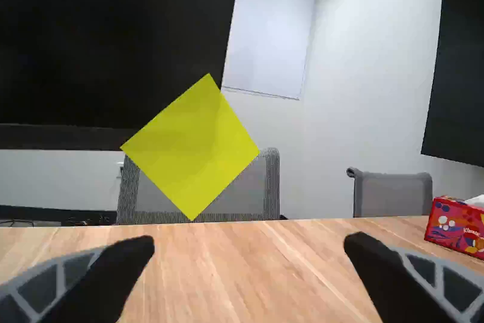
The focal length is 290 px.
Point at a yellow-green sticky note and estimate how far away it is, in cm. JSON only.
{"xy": [195, 145], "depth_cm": 20.6}
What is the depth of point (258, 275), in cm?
48.5
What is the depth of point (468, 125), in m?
1.08
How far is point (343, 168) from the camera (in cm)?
201.4
